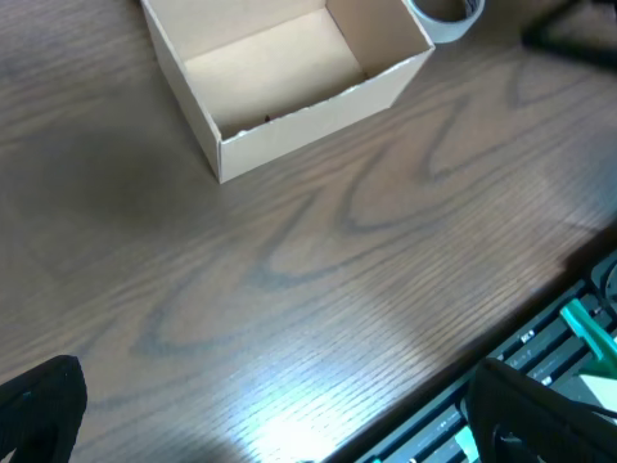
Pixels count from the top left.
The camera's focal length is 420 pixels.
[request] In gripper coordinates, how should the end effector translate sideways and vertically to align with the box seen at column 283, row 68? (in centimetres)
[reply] 0.9 cm right; 3.6 cm up
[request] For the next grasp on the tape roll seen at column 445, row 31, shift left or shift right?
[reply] Right
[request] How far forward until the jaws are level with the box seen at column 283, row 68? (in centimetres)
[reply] About 37.8 cm
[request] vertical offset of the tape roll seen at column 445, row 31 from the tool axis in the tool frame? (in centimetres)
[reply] 7.0 cm up
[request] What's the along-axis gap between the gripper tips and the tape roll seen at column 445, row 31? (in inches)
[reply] About 16.0 in
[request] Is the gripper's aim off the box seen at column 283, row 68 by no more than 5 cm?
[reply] Yep
